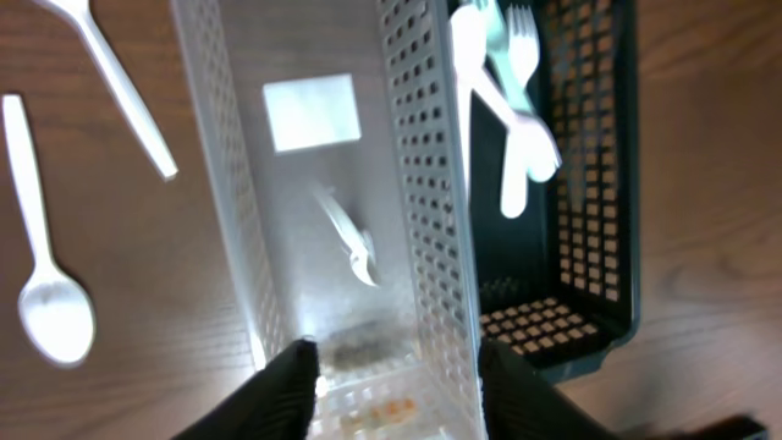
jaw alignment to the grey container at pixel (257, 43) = 90 millimetres to the left, 63 millimetres up.
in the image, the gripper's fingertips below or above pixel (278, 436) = Above.
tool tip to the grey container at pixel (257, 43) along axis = 213 millimetres.
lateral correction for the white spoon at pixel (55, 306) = Left.
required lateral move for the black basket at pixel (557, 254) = Right.
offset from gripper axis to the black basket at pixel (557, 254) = 136 millimetres to the right, 97 millimetres down.
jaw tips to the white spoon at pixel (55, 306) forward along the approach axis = 124 millimetres.
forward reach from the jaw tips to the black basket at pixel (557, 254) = 211 millimetres.
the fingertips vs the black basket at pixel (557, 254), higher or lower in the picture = Lower.
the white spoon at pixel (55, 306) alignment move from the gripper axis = 209 millimetres to the left, 83 millimetres down.
